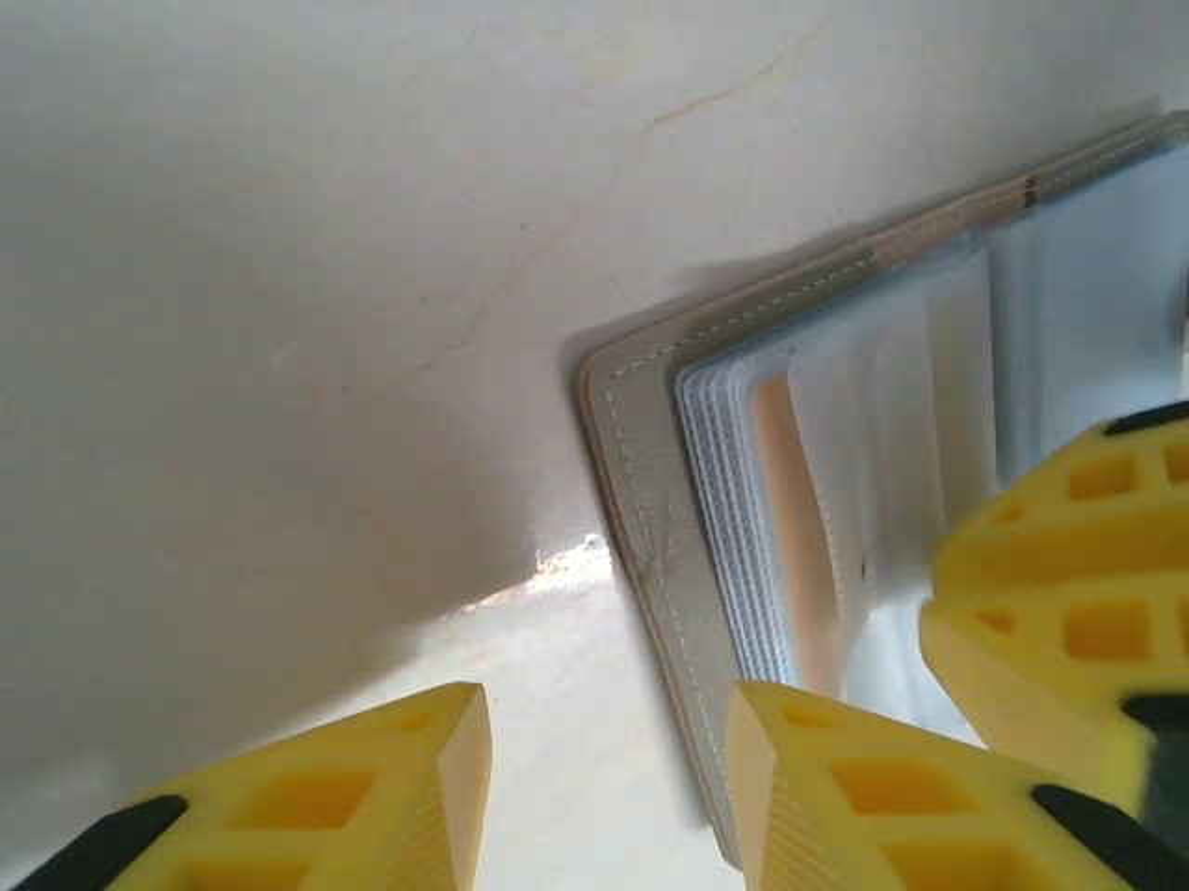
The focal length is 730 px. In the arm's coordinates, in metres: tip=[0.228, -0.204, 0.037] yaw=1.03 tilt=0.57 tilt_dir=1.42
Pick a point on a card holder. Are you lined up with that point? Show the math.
Card holder: at (641, 464)
Going straight down, the gripper lands at: (533, 643)
Offset right in the picture ~ 0.020 m
Offset up in the picture ~ 0.026 m
Picture right, in the arm's axes = (cos(yaw), sin(yaw)) = (cos(1.03), sin(1.03)) = (0.515, 0.857)
Picture up, in the arm's axes = (-sin(yaw), cos(yaw)) = (-0.857, 0.515)
Move = offset right * picture right + offset up * picture up = 0.020 * (0.515, 0.857) + 0.026 * (-0.857, 0.515) = (-0.012, 0.031) m
Target = tip + move = (0.228, -0.204) + (-0.012, 0.031) = (0.216, -0.173) m
Length of the move = sqrt((-0.012)**2 + 0.031**2) = 0.033 m
Lined up (within 0.02 m)? 0.033 >= 0.02, so no
